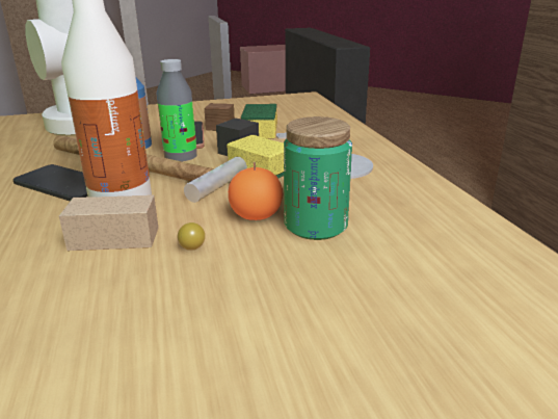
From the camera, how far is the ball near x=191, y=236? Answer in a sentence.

The ball near x=191, y=236 appears at a camera distance of 51.0 cm.

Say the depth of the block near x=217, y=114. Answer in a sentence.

The depth of the block near x=217, y=114 is 89.2 cm.

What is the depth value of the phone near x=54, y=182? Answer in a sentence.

The camera is separated from the phone near x=54, y=182 by 67.9 cm.

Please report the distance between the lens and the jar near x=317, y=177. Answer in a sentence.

From where the picture was taken, the jar near x=317, y=177 is about 50.2 cm away.

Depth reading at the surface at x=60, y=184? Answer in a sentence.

In camera coordinates, the surface at x=60, y=184 has a depth of 67.2 cm.

